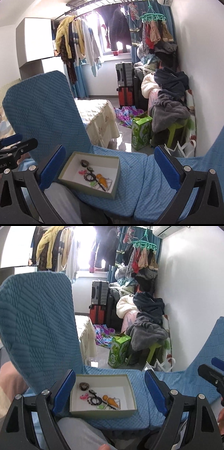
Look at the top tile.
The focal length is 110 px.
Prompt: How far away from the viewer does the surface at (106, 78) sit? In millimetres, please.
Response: 2413 mm

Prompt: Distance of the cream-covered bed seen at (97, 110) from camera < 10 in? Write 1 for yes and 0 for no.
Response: 0

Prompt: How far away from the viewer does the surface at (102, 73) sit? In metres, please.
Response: 2.377 m

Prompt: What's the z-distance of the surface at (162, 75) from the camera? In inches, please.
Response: 38.6 in

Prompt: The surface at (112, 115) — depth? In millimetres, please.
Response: 1016 mm

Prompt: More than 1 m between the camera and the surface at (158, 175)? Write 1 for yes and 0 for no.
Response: 0

